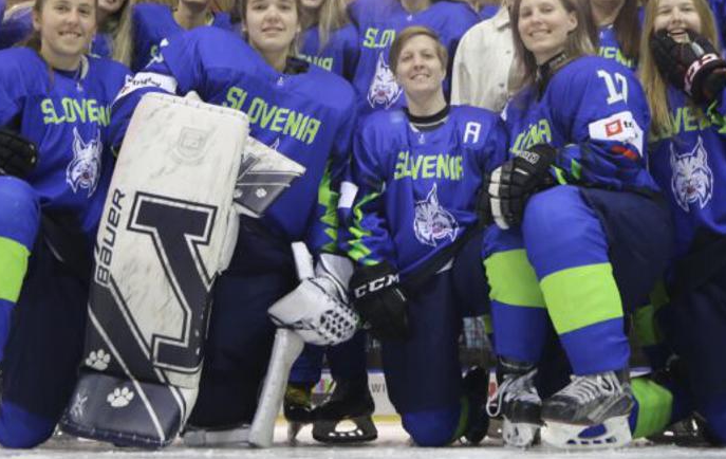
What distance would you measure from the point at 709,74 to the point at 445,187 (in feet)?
2.69

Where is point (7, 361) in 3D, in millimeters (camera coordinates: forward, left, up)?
(2663, 979, -361)

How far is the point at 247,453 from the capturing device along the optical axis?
2028mm

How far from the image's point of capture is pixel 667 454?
5.95ft

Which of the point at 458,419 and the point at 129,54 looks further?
the point at 129,54

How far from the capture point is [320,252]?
8.80 ft

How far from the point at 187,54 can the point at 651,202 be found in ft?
4.63

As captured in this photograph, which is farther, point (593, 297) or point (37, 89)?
point (37, 89)

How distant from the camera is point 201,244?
234cm

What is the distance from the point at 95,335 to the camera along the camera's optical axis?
2366 mm

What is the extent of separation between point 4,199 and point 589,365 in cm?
150

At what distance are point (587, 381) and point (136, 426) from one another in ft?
3.52

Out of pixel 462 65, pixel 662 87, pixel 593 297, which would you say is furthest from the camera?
pixel 462 65

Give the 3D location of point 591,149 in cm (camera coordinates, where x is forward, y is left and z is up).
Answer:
(225, -58, 20)

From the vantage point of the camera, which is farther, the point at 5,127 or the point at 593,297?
the point at 5,127

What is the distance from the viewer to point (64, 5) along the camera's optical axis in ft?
8.91

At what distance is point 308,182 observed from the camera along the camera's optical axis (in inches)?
108

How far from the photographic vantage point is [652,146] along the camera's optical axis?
8.41ft

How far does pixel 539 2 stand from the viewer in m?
2.53

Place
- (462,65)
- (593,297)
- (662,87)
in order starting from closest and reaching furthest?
(593,297) → (662,87) → (462,65)

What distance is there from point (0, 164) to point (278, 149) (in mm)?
737

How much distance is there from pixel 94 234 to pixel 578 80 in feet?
4.73

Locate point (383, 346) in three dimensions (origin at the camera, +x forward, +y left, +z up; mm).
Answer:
(2762, -64, -351)
